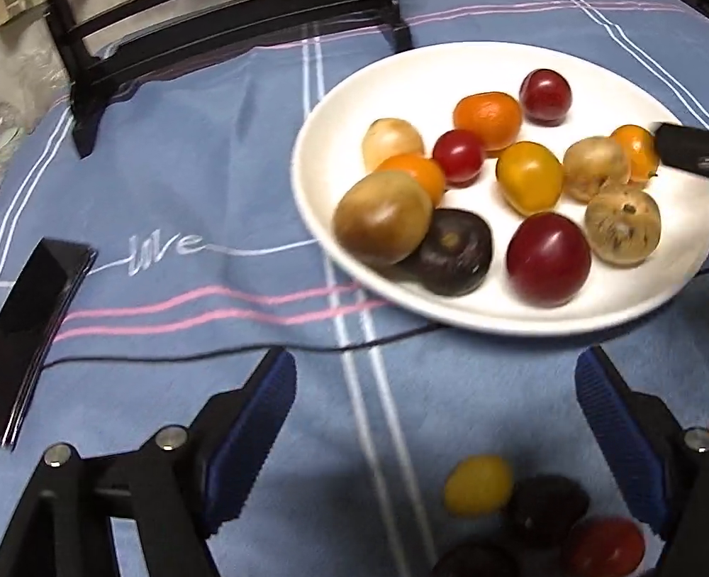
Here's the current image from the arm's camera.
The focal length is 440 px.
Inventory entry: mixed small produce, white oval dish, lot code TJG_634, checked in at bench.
(1) pixel <244, 44> or pixel <609, 336> nearer to camera
Solution: pixel <609, 336>
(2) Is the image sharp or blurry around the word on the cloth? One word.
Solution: Blurry
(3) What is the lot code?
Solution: The lot code is TJG_634.
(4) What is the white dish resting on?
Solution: A blue striped cloth
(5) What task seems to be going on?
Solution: Sorting or picking up small produce
